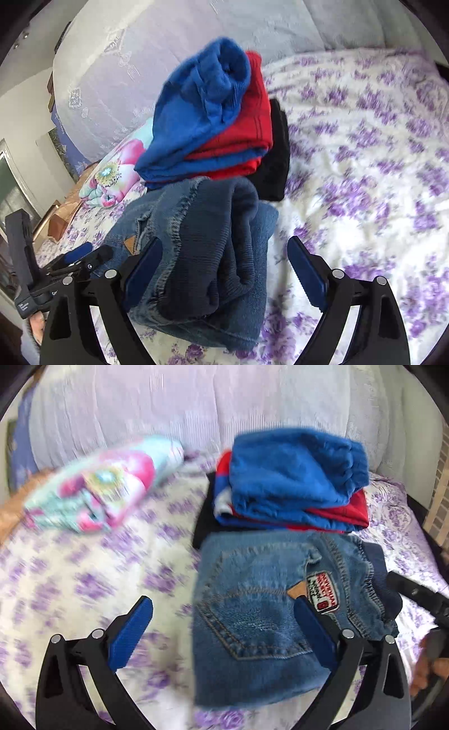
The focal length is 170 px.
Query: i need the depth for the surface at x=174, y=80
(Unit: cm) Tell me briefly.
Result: Somewhere near 19.2cm.
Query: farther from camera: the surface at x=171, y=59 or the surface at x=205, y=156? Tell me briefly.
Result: Probably the surface at x=171, y=59.
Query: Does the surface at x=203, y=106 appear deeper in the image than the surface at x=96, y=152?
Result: no
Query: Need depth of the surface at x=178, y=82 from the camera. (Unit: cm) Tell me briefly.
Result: Roughly 19.0cm from the viewpoint.
